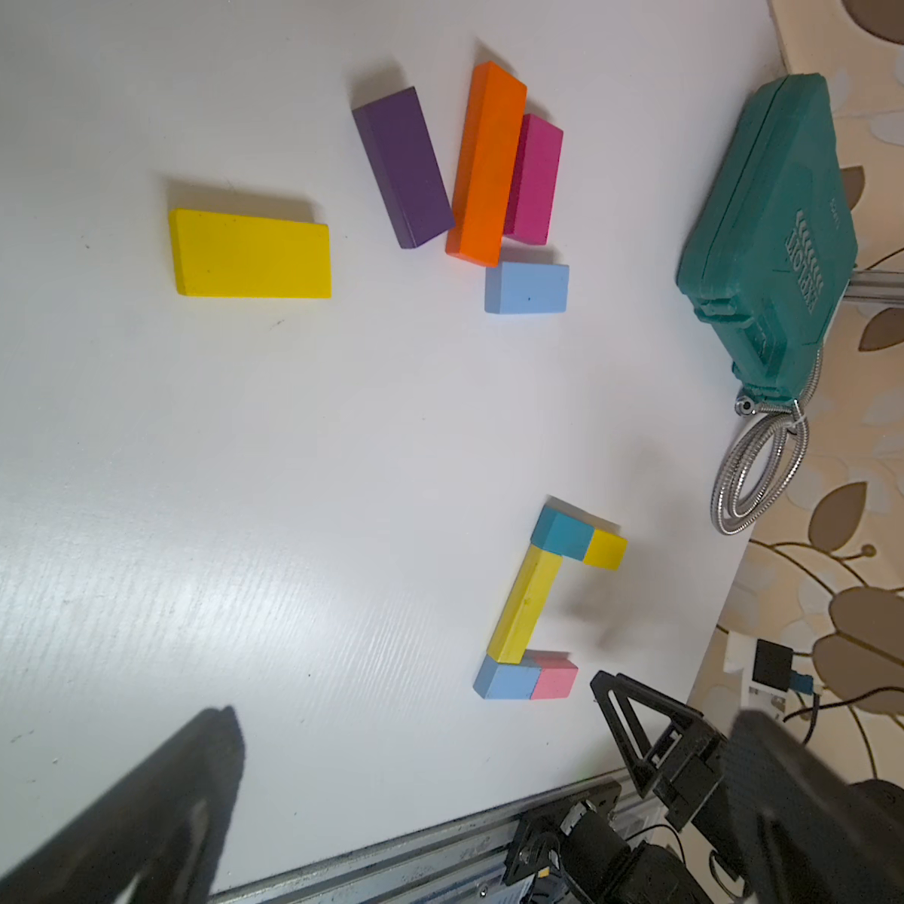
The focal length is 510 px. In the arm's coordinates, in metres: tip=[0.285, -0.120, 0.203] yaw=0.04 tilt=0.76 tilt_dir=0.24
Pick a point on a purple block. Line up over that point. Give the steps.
Purple block: at (388, 120)
Spot straight below the gripper: (197, 465)
Gap right in the picture ≈ 0.097 m
Gap up in the picture ≈ 0.138 m
Picture right, in the arm's axes = (cos(yaw), sin(yaw)) = (cos(0.04), sin(0.04)) = (0.999, 0.040)
Picture up, in the arm's axes = (-sin(yaw), cos(yaw)) = (-0.040, 0.999)
Move = gap right · picture right + gap up · picture up = 0.097 · (0.999, 0.040) + 0.138 · (-0.040, 0.999) = (0.091, 0.142) m
Goal = tip + move = (0.285, -0.120) + (0.091, 0.142) = (0.376, 0.022) m
Length of the move = √(0.091² + 0.142²) = 0.169 m
Lined up before moving (within 0.02 m)? 0.169 ≥ 0.02, so no
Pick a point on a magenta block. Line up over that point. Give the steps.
Magenta block: at (539, 148)
Spot straight below the gripper: (197, 465)
Gap right in the picture ≈ 0.192 m
Gap up in the picture ≈ 0.137 m
Picture right, in the arm's axes = (cos(yaw), sin(yaw)) = (cos(0.04), sin(0.04)) = (0.999, 0.040)
Picture up, in the arm's axes = (-sin(yaw), cos(yaw)) = (-0.040, 0.999)
Move = gap right · picture right + gap up · picture up = 0.192 · (0.999, 0.040) + 0.137 · (-0.040, 0.999) = (0.186, 0.145) m
Goal = tip + move = (0.285, -0.120) + (0.186, 0.145) = (0.471, 0.025) m
Length of the move = √(0.186² + 0.145²) = 0.236 m
Lined up before moving (within 0.02 m)? 0.236 ≥ 0.02, so no
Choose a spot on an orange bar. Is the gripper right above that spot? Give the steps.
Orange bar: at (498, 96)
Spot straight below the gripper: (197, 465)
Gap right in the picture ≈ 0.161 m
Gap up in the picture ≈ 0.157 m
Picture right, in the arm's axes = (cos(yaw), sin(yaw)) = (cos(0.04), sin(0.04)) = (0.999, 0.040)
Picture up, in the arm's axes = (-sin(yaw), cos(yaw)) = (-0.040, 0.999)
Move = gap right · picture right + gap up · picture up = 0.161 · (0.999, 0.040) + 0.157 · (-0.040, 0.999) = (0.155, 0.163) m
Goal = tip + move = (0.285, -0.120) + (0.155, 0.163) = (0.440, 0.043) m
Length of the move = √(0.155² + 0.163²) = 0.225 m
Lined up (within 0.02 m)? 0.225 ≥ 0.02, so no
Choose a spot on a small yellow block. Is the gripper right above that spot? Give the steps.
Small yellow block: at (609, 548)
Spot straight below the gripper: (197, 465)
Gap right in the picture ≈ 0.299 m
Gap up in the picture ≈ -0.142 m
Picture right, in the arm's axes = (cos(yaw), sin(yaw)) = (cos(0.04), sin(0.04)) = (0.999, 0.040)
Picture up, in the arm's axes = (-sin(yaw), cos(yaw)) = (-0.040, 0.999)
Move = gap right · picture right + gap up · picture up = 0.299 · (0.999, 0.040) + (-0.142) · (-0.040, 0.999) = (0.304, -0.130) m
Goal = tip + move = (0.285, -0.120) + (0.304, -0.130) = (0.589, -0.250) m
Length of the move = √(0.304² + (-0.130)²) = 0.331 m
Lined up (within 0.02 m)? 0.331 ≥ 0.02, so no
